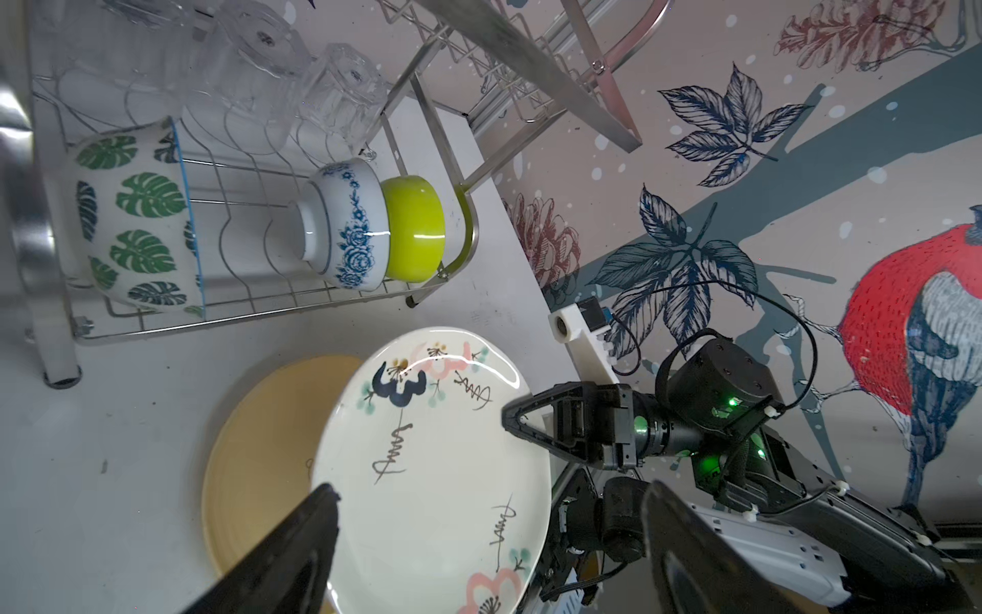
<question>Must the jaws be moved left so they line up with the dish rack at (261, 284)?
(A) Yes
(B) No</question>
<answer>(A)</answer>
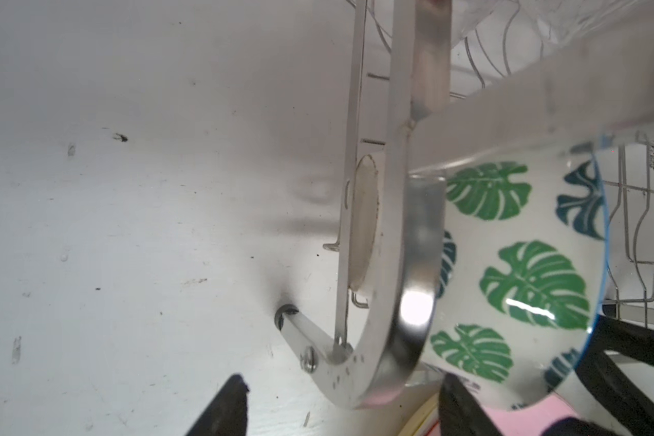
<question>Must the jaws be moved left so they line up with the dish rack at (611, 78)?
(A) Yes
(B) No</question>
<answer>(B)</answer>
